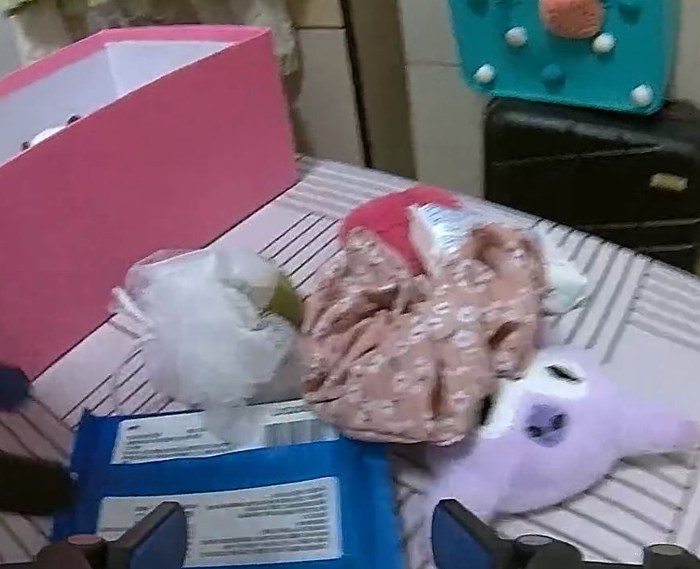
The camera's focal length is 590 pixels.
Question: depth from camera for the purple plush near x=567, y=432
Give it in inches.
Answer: Its depth is about 7.2in.

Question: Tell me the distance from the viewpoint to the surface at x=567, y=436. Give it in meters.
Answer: About 0.183m from the camera.

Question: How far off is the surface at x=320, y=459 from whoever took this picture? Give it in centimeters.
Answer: Its depth is about 20.0cm.

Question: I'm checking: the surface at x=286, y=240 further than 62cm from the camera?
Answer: no

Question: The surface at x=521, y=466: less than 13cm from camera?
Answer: no

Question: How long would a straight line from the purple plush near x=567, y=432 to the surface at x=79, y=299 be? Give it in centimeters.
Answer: Estimated: 24.2cm.

